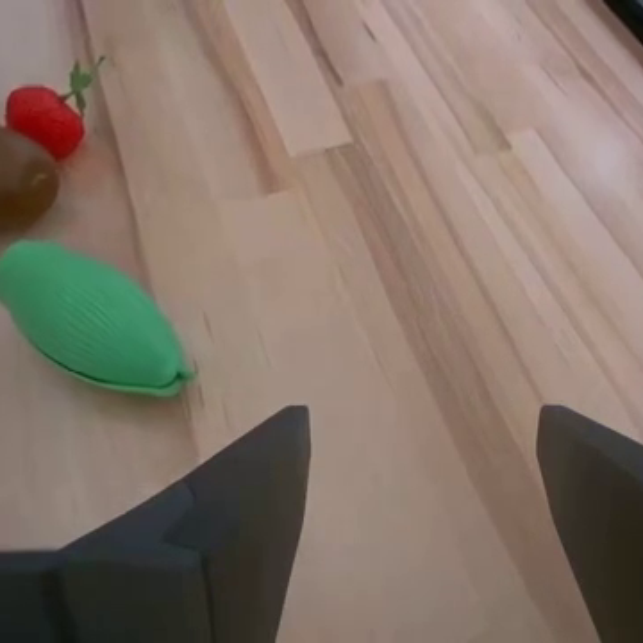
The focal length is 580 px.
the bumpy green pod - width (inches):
1.8
